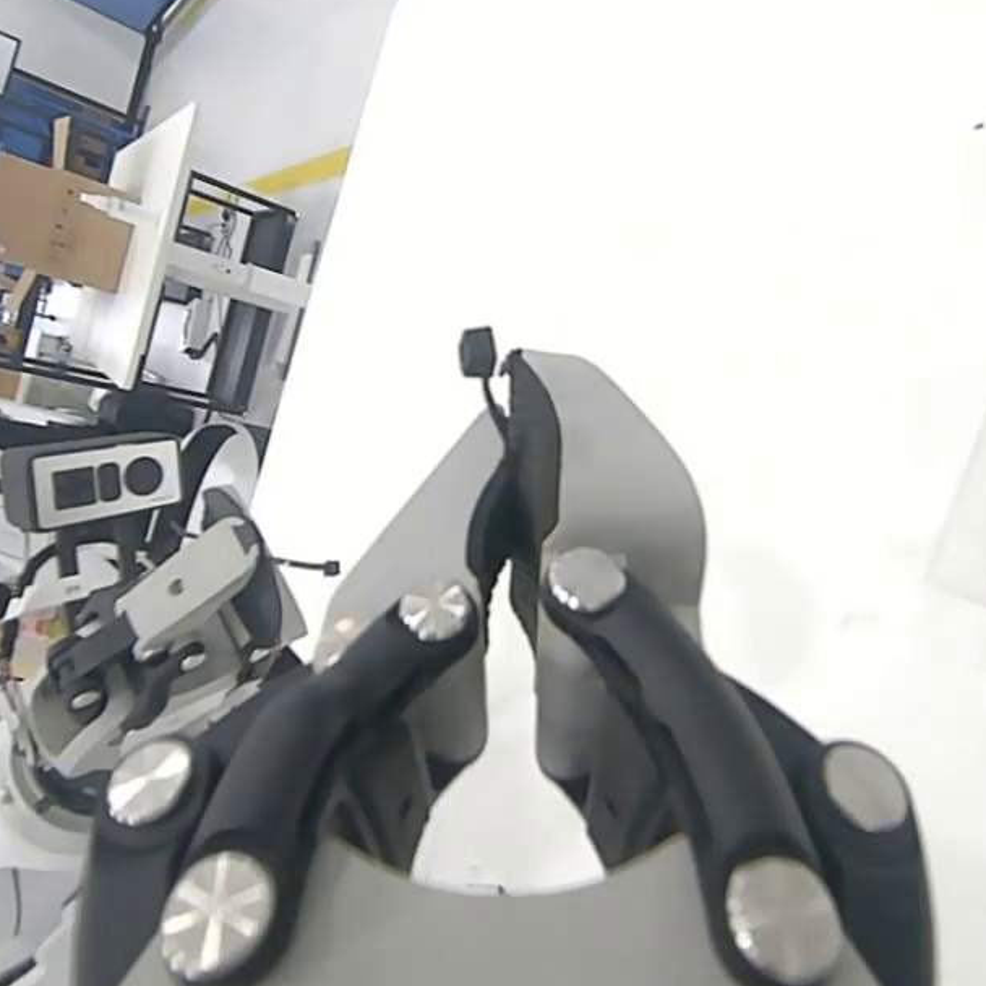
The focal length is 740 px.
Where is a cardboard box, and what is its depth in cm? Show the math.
Position in the image: (36, 221)
Edge pixels: (43, 271), (72, 174)
Span in the image = sqrt((72 - 43)^2 + (271 - 174)^2) = 101 px
Physical span: about 21.3 cm
Distance from the camera = focal length * physical span / span in the image = 740 * 21.3 / 101 = 156.1 cm
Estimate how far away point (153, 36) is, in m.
4.422
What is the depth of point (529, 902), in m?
0.060
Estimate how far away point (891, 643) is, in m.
0.245
